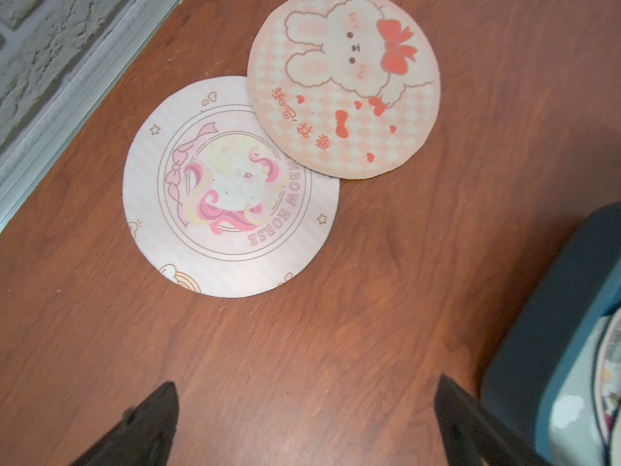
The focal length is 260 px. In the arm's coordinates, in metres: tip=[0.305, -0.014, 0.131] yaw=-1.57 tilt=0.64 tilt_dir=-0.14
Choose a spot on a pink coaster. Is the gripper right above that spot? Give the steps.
Pink coaster: at (344, 68)
Where the gripper would land: (294, 332)
Error right in the image ≈ 0.045 m
Error up in the image ≈ 0.217 m
Image right, in the arm's axes = (cos(yaw), sin(yaw)) = (cos(-1.57), sin(-1.57)) = (0.001, -1.000)
Image up, in the arm's axes = (-sin(yaw), cos(yaw)) = (1.000, 0.001)
Move = error right · image right + error up · image up = 0.045 · (0.001, -1.000) + 0.217 · (1.000, 0.001) = (0.217, -0.045) m
Target = tip + move = (0.305, -0.014) + (0.217, -0.045) = (0.522, -0.059) m
Distance to move = √(0.217² + (-0.045)²) = 0.222 m
Lined up (within 0.02 m)? 0.222 ≥ 0.02, so no
